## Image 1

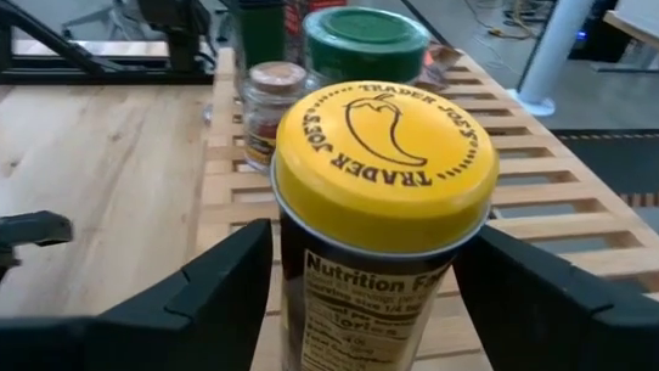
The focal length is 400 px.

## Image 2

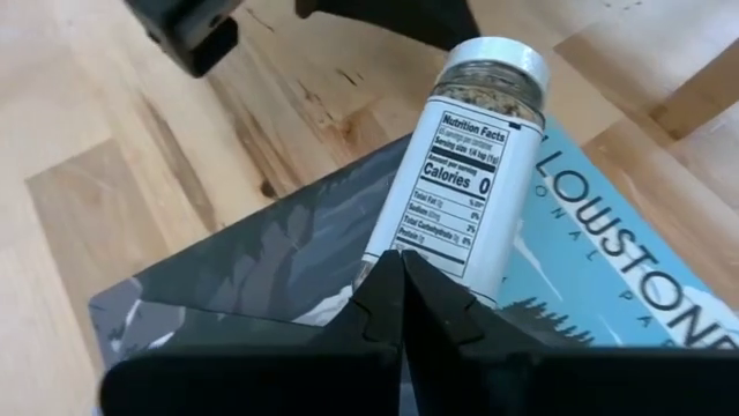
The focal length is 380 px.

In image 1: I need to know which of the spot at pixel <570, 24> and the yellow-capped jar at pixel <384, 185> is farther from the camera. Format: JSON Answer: {"estimate": "spot at pixel <570, 24>"}
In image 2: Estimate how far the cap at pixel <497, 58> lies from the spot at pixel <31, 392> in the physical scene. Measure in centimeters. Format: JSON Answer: {"estimate_cm": 19}
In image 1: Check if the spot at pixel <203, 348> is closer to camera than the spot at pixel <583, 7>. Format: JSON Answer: {"estimate": true}
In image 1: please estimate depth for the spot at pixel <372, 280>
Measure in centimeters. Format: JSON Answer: {"estimate_cm": 8}
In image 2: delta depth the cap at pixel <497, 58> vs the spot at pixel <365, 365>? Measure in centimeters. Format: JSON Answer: {"estimate_cm": 9}
